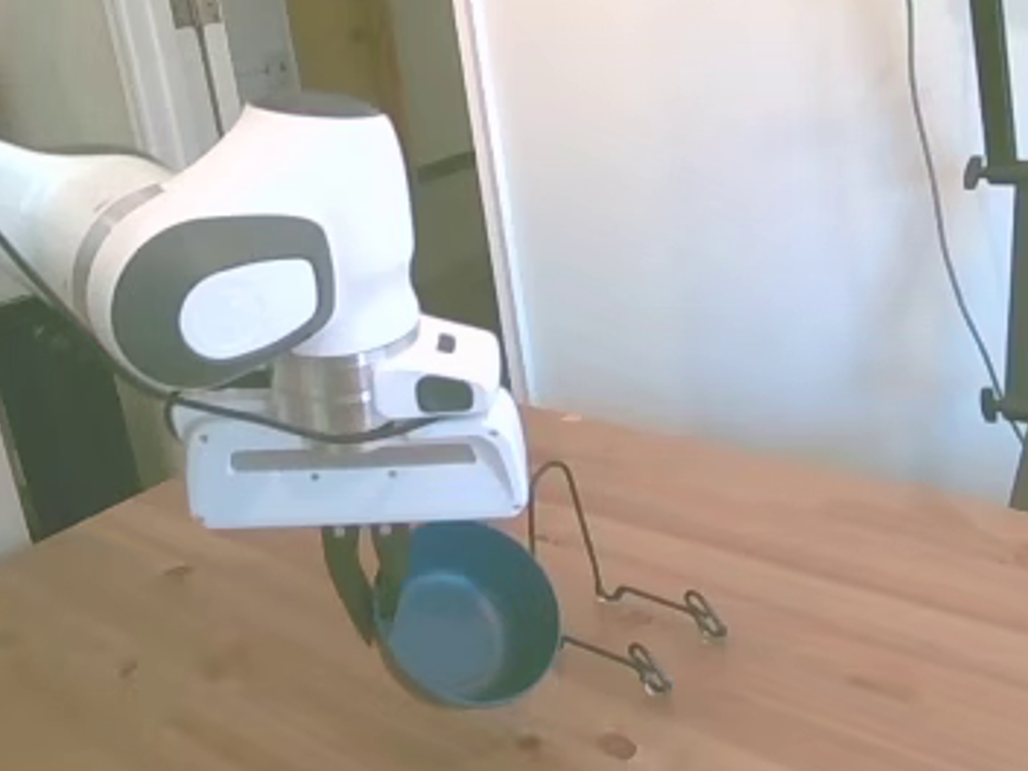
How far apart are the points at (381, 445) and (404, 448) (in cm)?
1.3
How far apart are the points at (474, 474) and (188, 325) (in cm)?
20.6
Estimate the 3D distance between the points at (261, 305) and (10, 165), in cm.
15.5
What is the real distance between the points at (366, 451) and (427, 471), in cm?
3.7
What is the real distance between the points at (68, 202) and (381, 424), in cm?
20.2
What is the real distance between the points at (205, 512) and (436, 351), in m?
0.171
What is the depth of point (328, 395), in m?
0.617
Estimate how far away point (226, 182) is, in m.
0.551
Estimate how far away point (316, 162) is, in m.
0.568
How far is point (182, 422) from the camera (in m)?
0.668
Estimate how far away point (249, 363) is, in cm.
55.4
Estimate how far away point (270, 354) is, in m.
0.560
